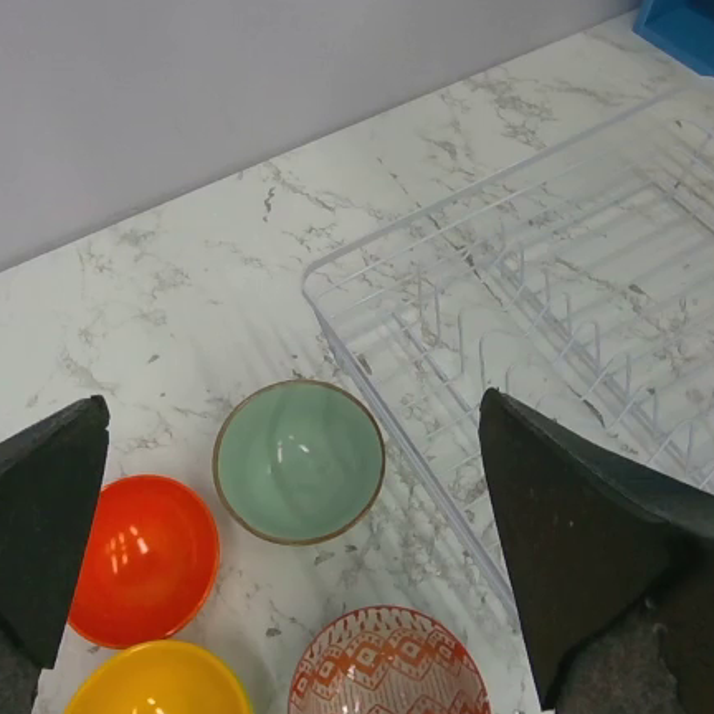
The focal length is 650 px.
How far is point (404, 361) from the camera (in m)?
0.553
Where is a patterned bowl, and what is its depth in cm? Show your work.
Pixel: (382, 663)
Opposite edges: (299, 664), (473, 664)
Size in pixels = 473 - 299 = 174 px
Real size ~ 10.4 cm
Depth = focal length * real size / size in pixels = 650 * 10.4 / 174 = 38.9 cm
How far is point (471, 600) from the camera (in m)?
0.450
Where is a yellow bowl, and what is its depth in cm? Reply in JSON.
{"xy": [166, 680], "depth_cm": 39.0}
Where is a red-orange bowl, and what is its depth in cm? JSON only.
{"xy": [151, 557], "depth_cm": 46.1}
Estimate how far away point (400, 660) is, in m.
0.420
